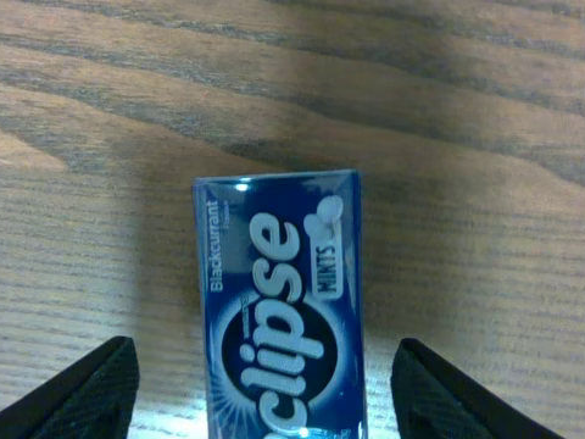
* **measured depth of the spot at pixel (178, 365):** 11.4 centimeters
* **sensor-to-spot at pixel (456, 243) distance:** 11.3 centimeters
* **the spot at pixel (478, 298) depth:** 11.4 centimeters
